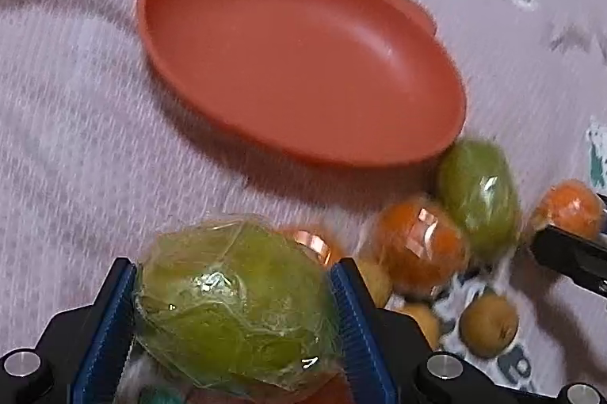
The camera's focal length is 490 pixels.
If we want the small brown fruit seen at <489, 322> and the plastic-wrapped green fruit seen at <238, 308> less likely to touch, which way should the plastic-wrapped green fruit seen at <238, 308> be nudged sideways in the picture, left or right?
1) left 2) right
-> 1) left
Would pushing the plastic-wrapped green fruit seen at <238, 308> toward the small brown fruit seen at <489, 322> send it rightward in this image?
1) no 2) yes
-> 2) yes
In a nearest-first ordering of the plastic-wrapped green fruit seen at <238, 308> and the small brown fruit seen at <489, 322> by distance from the camera, would placing the small brown fruit seen at <489, 322> first be wrong or correct?
1) correct 2) wrong
-> 2) wrong
